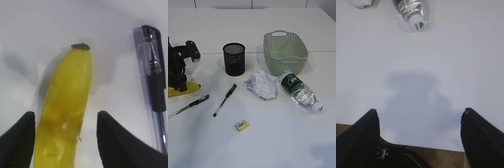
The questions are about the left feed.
Input: Estimate the left/right move needed to align the gripper with the pen located at (155, 91).
(a) right: 0.070 meters (b) left: 0.070 meters
Output: a
Input: Looking at this frame, how far are the fingertips from the banana located at (67, 105)?
Output: 0.013 meters.
Input: distance from camera to the pen located at (155, 91)?
(a) 0.096 meters (b) 0.068 meters (c) 0.136 meters
Output: c
